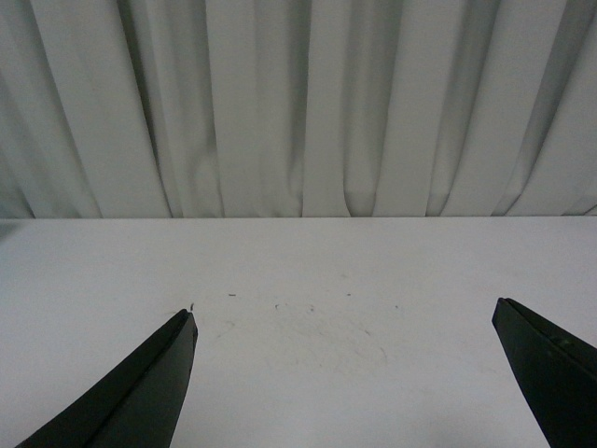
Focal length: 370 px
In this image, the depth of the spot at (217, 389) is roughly 37.1 cm.
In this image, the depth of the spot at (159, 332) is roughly 9.0 cm.
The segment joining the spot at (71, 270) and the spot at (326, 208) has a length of 42.3 cm.
